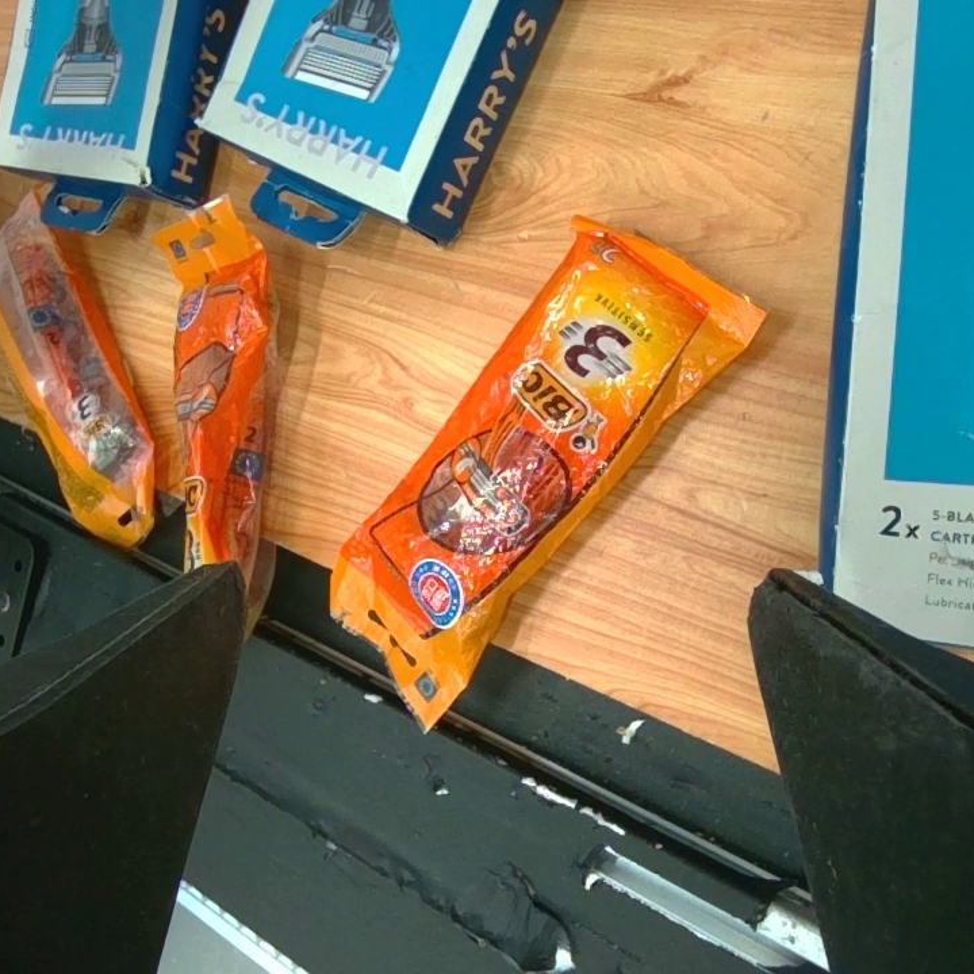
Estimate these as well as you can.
Question: Which way, left or right, should the smaller blue box at (371, 85) be dragged across the image to reach the long orange plastic bag at (629, 333)?
Answer: Right

Question: vertically in the picture, does the smaller blue box at (371, 85) go down or up to reach the long orange plastic bag at (629, 333)?
Answer: Down

